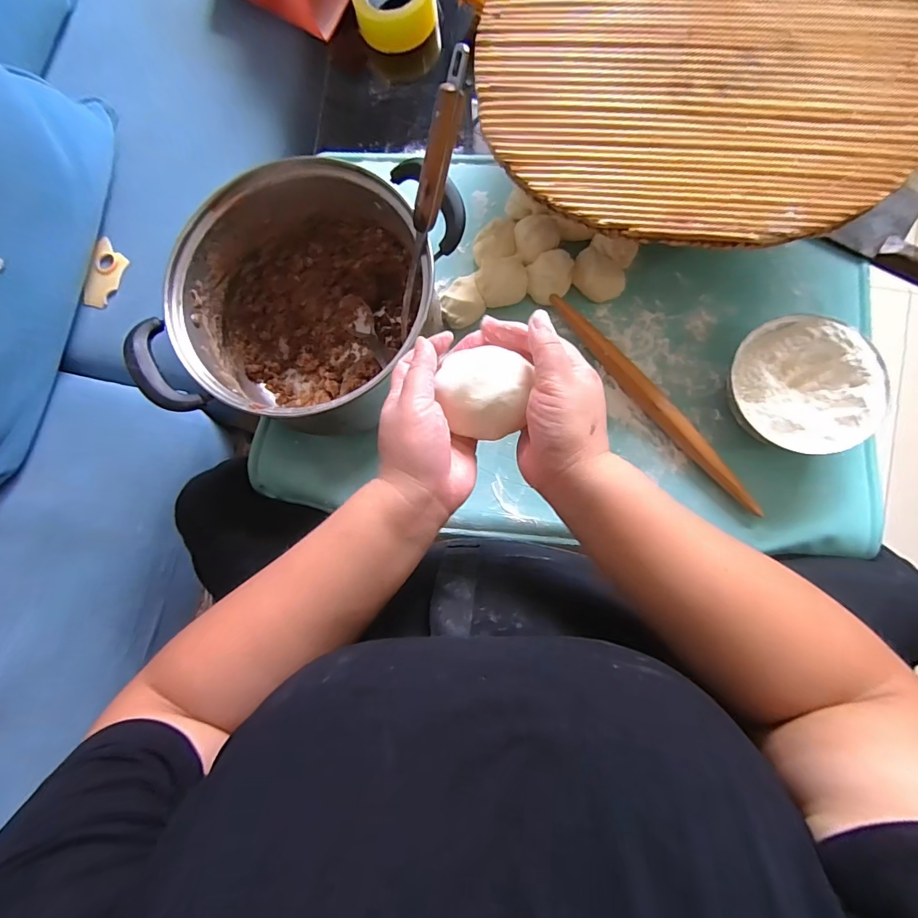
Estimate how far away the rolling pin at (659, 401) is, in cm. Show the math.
Endpoints: (550, 297), (762, 516)
Physical size ≈ 34.5 cm
Apparent size = √((762 - 550)² + (516 - 297)²) = 305 px
Focal length ≈ 440 px
Distance from the camera = focal length · physical size / apparent size = 440 · 34.5 / 305 = 49.8 cm
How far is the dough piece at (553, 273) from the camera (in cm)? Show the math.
Endpoints: (548, 250), (548, 305)
Physical size ≈ 6.4 cm
Apparent size = 305 - 250 = 55 px
Distance from the camera = focal length · physical size / apparent size = 440 · 6.4 / 55 = 51.2 cm
